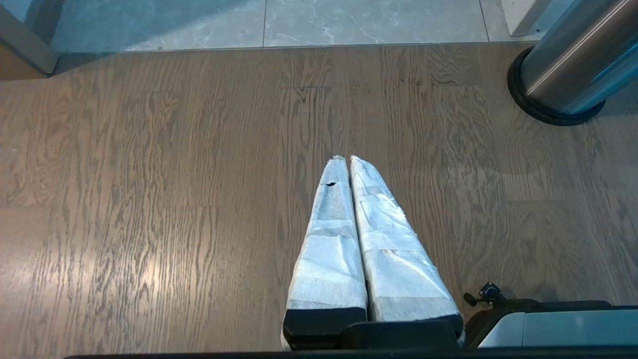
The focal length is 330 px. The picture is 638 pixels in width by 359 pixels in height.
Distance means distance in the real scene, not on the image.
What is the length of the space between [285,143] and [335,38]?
0.34m

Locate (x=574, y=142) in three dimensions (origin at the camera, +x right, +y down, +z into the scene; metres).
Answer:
(0.611, -0.102, 0.770)

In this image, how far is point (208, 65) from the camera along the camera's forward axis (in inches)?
34.24

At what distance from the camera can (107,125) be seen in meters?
0.81

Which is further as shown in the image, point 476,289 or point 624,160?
point 624,160

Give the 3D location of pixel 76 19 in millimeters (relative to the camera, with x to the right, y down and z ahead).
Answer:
(-712, -483, 930)

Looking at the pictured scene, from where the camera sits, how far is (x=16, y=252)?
72.2 centimetres

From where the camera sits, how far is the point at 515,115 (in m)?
0.80

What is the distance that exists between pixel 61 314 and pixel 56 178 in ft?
1.04

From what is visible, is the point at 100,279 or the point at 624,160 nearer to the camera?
the point at 100,279

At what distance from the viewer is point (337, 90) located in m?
0.83

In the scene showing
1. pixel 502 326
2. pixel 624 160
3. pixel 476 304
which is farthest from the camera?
pixel 624 160

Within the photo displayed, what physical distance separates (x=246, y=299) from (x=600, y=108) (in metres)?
0.93

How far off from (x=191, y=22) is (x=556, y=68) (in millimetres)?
941

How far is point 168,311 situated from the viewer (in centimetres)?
67.8

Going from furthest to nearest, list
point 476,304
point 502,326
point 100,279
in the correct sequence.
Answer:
point 100,279 → point 476,304 → point 502,326

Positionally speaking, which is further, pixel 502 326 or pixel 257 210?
pixel 257 210

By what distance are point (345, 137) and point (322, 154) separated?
74 millimetres

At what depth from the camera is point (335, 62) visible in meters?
0.86

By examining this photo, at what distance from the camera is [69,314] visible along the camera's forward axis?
0.68m

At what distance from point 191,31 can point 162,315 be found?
0.75m

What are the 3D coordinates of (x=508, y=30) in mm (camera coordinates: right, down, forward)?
(518, -429, 884)

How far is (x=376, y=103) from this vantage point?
0.82 m
